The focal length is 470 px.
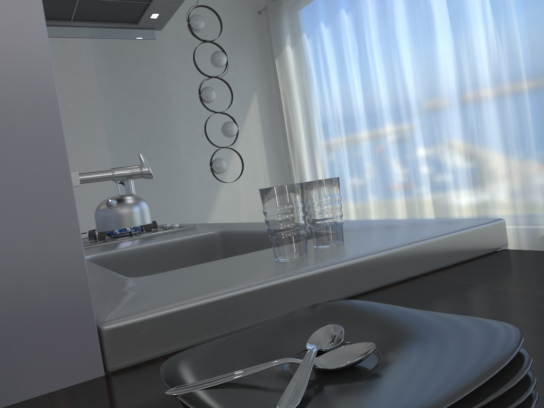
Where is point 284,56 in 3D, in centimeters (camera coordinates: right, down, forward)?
(14, -164, 524)

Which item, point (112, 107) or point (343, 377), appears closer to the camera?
point (343, 377)

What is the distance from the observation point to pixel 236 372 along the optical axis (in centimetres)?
34

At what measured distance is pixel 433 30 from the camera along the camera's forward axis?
11.6ft

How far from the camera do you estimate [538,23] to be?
2804 mm

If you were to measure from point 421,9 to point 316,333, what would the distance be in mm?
3681

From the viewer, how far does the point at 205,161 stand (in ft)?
16.9

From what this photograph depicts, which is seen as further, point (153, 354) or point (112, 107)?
point (112, 107)

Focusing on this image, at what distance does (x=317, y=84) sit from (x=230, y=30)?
1363mm

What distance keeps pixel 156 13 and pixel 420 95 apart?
82.4 inches

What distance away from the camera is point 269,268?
70cm

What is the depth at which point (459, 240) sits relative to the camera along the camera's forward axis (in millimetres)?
801

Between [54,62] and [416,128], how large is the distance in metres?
2.88

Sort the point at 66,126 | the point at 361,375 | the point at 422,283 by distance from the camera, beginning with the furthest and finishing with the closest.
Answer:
1. the point at 66,126
2. the point at 422,283
3. the point at 361,375

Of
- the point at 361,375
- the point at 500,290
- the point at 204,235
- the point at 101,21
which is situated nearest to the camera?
the point at 361,375

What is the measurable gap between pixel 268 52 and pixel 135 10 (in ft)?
10.8

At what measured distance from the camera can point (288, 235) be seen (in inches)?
28.8

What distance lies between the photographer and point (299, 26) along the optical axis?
4.94 metres

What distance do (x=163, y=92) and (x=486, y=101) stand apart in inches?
124

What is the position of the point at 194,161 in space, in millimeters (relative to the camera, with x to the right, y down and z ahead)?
(-832, -460, 5072)

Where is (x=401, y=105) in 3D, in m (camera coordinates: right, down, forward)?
(1.06, -0.80, 3.86)

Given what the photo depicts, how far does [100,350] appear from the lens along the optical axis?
1.68 feet

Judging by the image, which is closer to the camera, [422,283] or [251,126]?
[422,283]
